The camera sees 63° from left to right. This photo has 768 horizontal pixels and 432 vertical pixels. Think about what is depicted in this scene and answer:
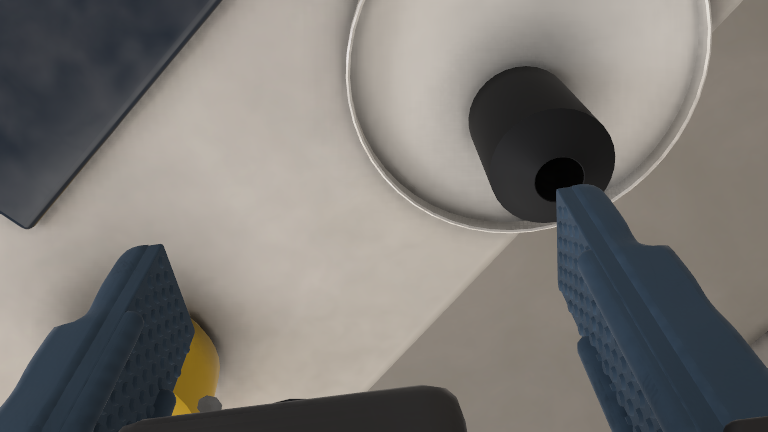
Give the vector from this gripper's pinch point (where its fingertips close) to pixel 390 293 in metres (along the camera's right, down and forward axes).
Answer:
(0.010, 0.058, 0.409)

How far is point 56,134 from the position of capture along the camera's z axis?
47.3 centimetres

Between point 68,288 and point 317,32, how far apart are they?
0.32 meters

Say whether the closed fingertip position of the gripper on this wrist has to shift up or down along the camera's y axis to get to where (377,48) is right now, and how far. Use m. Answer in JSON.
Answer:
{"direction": "up", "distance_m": 0.134}

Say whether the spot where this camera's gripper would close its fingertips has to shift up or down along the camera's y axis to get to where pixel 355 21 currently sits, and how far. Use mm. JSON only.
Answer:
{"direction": "up", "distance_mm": 144}

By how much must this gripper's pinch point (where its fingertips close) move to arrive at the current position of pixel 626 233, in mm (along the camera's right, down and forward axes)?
(54, -8, -30)

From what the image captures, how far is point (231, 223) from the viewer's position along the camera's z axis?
1.735ft

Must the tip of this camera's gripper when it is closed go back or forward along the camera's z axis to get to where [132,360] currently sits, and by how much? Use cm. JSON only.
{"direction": "back", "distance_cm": 2.9}

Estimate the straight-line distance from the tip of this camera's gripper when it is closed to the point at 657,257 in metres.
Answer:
0.07

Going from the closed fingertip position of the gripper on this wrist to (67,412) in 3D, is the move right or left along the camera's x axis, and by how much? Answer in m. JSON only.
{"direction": "left", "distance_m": 0.048}

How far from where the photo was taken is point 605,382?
124 mm

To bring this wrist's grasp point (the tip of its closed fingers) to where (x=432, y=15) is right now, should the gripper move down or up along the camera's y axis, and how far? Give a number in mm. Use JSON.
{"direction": "up", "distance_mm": 154}

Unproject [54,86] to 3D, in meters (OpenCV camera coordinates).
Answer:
(-0.237, -0.093, 0.456)

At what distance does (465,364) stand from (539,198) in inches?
49.12

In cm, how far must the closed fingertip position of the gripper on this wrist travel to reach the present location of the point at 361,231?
37.8

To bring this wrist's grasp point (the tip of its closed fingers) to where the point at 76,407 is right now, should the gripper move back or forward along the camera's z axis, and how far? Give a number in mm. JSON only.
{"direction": "back", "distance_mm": 51}

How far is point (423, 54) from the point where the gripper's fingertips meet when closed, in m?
0.33

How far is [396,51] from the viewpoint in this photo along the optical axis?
1.513 feet

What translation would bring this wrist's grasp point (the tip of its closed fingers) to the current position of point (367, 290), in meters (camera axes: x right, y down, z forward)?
(-0.010, 0.055, 0.407)

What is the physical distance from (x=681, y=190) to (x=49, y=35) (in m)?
1.27
